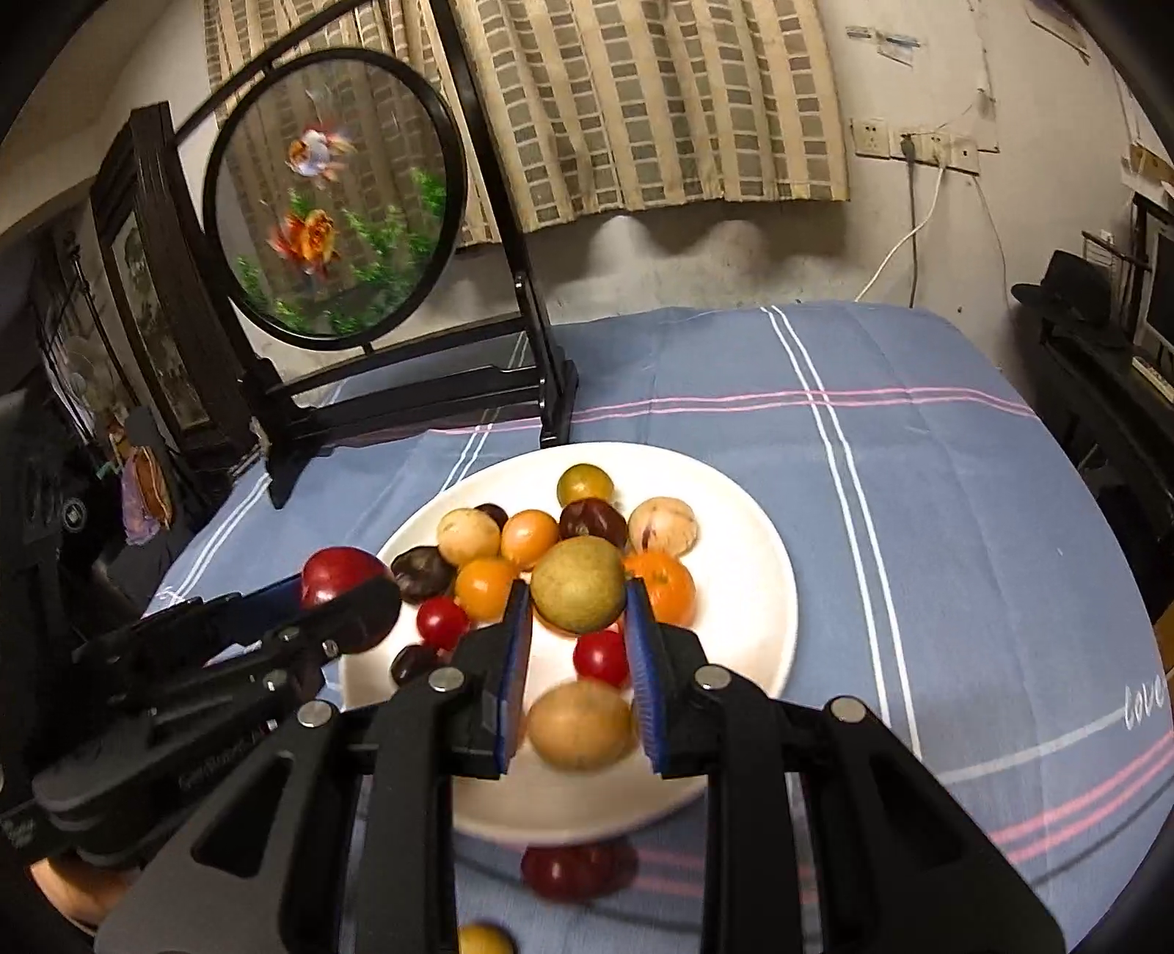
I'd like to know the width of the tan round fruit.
2.5 cm
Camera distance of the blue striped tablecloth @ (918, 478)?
23.9 cm
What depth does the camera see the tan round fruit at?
11.0 cm
